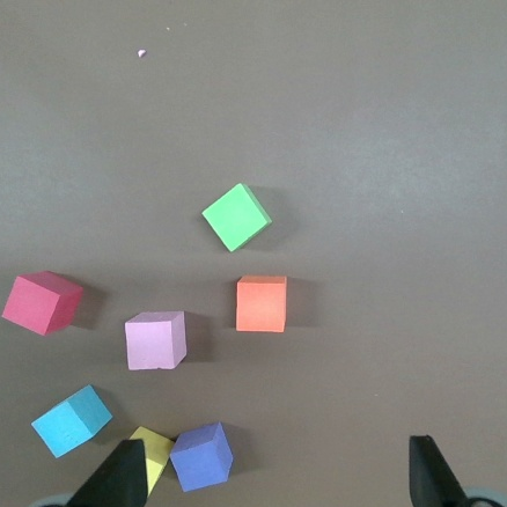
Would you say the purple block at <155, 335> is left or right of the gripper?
Hmm, left.
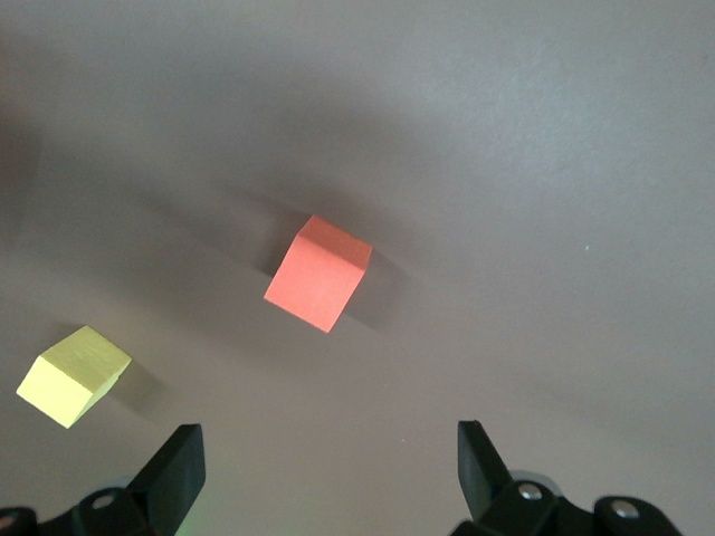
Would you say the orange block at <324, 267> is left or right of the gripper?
Hmm, left.
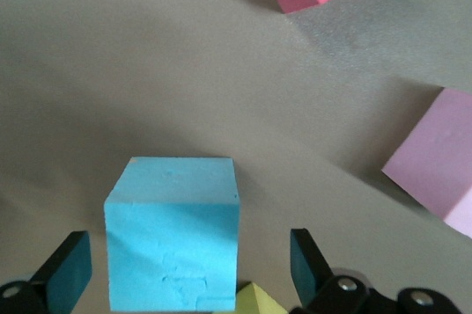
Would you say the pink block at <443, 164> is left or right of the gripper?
Hmm, right.
